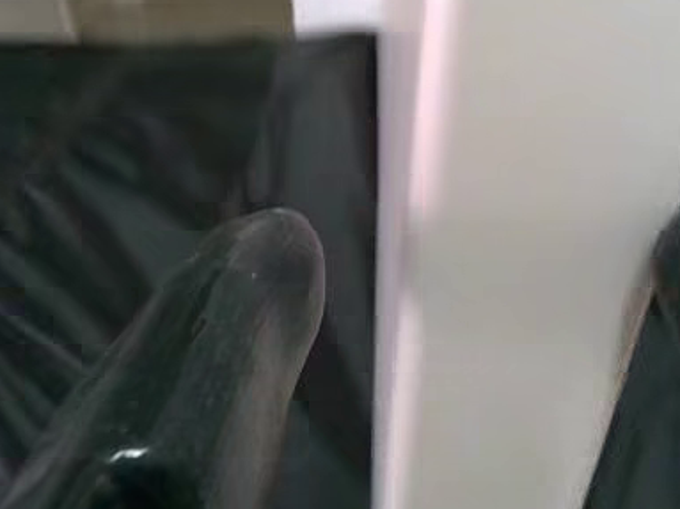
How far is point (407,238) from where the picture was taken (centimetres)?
10.4
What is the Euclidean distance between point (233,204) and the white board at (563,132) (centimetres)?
37.5
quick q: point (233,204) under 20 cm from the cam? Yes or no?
no
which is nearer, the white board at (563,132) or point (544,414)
white board at (563,132)
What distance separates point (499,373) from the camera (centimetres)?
11.4
